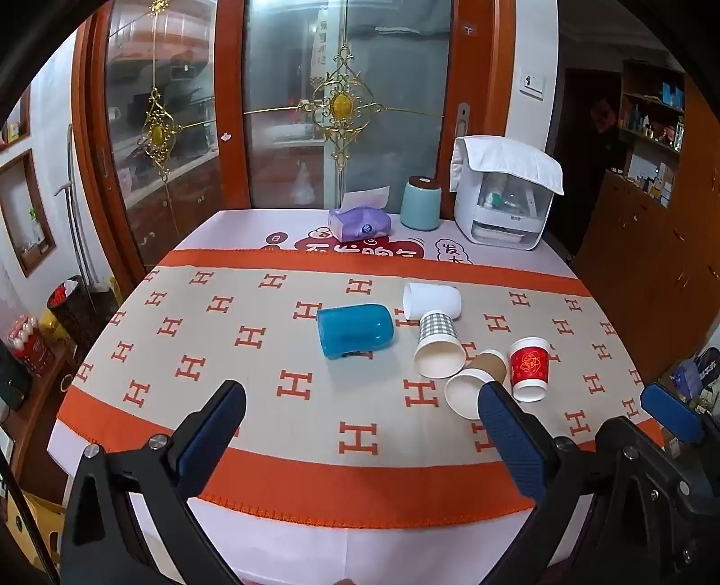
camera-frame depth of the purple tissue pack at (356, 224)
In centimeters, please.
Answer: approx. 64.6 centimeters
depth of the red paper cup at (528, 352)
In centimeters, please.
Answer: approx. 34.2 centimeters
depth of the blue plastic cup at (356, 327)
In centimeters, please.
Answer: approx. 38.3 centimeters
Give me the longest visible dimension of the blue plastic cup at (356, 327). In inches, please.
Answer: approx. 4.2 inches
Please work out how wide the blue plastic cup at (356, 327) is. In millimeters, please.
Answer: approx. 66 millimeters
